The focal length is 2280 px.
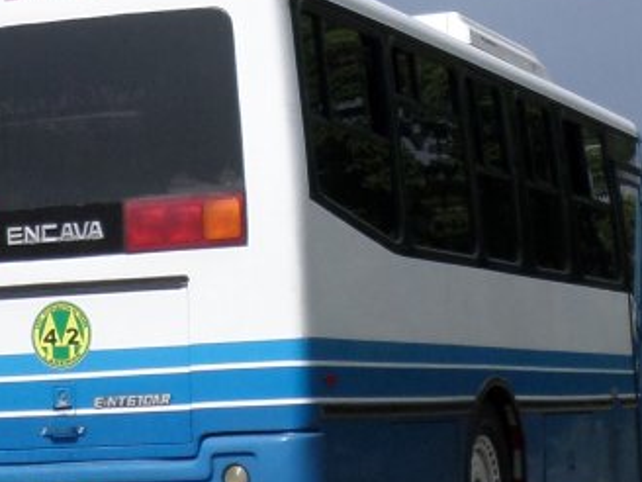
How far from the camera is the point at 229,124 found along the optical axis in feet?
37.2

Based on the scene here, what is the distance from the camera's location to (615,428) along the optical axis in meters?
16.8

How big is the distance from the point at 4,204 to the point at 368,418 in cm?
218

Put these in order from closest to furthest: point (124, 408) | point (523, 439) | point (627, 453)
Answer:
1. point (124, 408)
2. point (523, 439)
3. point (627, 453)

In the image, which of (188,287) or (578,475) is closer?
(188,287)

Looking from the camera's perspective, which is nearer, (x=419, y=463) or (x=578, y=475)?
(x=419, y=463)

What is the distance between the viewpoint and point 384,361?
12.1m

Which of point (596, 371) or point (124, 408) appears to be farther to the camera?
point (596, 371)

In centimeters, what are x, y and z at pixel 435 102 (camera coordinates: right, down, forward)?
(67, -81, 1344)

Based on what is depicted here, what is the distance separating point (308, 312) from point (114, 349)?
3.27 feet

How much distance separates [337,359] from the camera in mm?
11481

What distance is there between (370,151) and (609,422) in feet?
16.9

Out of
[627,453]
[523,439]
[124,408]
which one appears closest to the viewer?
[124,408]

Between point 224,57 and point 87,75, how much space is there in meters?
0.77

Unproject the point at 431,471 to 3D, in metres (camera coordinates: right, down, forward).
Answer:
(0.61, 1.28, 12.71)

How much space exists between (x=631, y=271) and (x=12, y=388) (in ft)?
24.2

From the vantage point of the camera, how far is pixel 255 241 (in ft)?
36.7

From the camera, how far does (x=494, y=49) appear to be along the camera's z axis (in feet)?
51.4

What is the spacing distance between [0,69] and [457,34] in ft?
14.0

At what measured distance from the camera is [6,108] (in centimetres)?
1178

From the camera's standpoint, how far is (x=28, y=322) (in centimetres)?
1154

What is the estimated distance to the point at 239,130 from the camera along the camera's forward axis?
1130cm

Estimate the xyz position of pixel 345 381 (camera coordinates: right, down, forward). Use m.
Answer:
(0.12, 0.71, 11.56)
